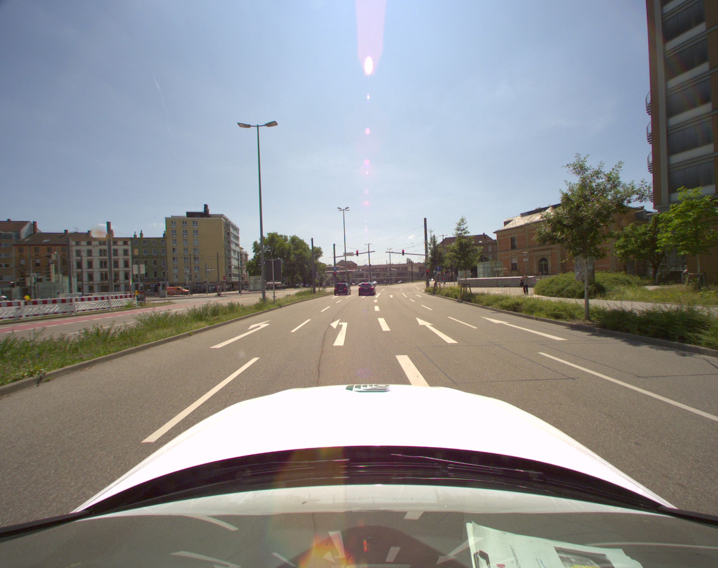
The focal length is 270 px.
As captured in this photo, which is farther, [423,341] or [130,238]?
[130,238]

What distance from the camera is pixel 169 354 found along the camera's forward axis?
19.8 feet

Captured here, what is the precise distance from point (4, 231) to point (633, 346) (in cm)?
12581

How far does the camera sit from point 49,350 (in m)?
5.51

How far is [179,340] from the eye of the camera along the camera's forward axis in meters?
7.54

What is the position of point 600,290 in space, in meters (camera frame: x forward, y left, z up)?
(15.67, -13.76, -0.47)

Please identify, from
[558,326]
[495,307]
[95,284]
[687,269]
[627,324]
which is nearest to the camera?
[627,324]

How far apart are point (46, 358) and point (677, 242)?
2381 cm

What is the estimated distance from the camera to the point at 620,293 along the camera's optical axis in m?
14.1

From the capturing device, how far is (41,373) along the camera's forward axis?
173 inches

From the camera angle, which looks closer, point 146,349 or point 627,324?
point 146,349

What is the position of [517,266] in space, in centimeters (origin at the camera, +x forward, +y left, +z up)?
(5404, -3080, 320)

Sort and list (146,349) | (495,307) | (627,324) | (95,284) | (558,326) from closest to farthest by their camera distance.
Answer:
(146,349) < (627,324) < (558,326) < (495,307) < (95,284)

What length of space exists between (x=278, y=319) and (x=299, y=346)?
522 centimetres

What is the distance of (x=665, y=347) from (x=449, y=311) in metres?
8.02

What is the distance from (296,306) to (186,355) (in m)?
11.9

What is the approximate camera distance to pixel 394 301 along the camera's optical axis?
70.5 feet

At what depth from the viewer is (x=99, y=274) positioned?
76.6m

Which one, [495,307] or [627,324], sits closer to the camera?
[627,324]

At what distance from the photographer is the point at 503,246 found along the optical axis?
184ft

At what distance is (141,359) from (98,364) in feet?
2.18

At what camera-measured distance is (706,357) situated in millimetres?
5101

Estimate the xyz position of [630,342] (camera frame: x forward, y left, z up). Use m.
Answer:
(6.46, -6.41, -1.43)
